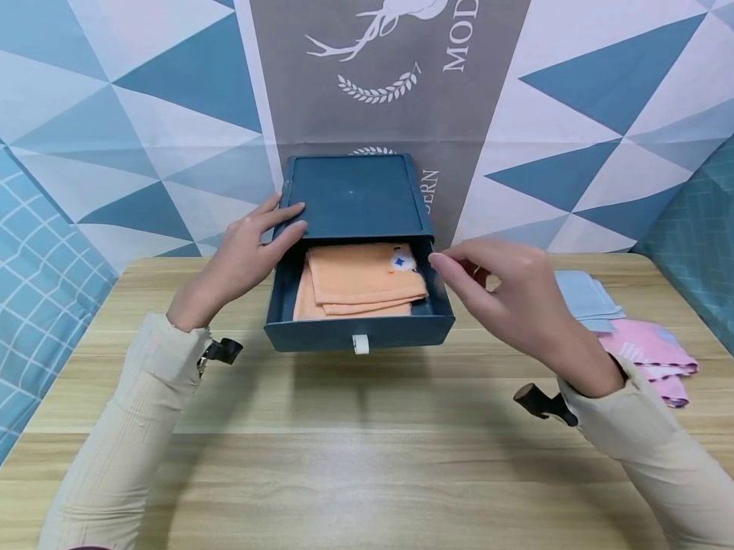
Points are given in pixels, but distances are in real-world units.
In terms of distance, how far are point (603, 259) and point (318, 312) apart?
0.567 metres

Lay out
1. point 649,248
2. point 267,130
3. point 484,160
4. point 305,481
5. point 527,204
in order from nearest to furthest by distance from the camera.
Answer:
1. point 305,481
2. point 267,130
3. point 484,160
4. point 527,204
5. point 649,248

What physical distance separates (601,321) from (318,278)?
0.455 meters

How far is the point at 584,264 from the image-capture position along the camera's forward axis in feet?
2.162

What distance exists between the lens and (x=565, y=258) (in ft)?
2.200

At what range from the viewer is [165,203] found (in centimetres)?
57.2

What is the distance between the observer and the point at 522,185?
1.922ft

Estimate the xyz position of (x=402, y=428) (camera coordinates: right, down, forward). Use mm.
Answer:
(45, 221, 464)

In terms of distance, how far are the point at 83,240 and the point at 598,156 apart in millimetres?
845

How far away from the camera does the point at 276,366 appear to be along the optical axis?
20.56 inches

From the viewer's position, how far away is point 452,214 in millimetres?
626

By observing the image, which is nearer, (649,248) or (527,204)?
(527,204)

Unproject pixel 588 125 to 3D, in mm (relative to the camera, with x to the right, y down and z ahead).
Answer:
(300, -226, 499)

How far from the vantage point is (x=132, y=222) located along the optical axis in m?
0.597

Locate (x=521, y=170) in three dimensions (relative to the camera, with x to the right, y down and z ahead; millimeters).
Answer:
(239, -180, 563)

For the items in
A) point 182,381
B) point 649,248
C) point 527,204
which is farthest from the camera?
point 649,248

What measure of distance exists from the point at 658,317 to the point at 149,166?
0.823 metres

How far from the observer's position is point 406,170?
504mm

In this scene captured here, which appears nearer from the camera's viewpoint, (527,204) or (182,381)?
(182,381)

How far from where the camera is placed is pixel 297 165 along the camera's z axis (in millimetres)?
511

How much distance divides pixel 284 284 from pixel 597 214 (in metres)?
0.558

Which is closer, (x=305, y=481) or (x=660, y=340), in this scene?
(x=305, y=481)

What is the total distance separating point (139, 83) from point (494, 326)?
507 millimetres
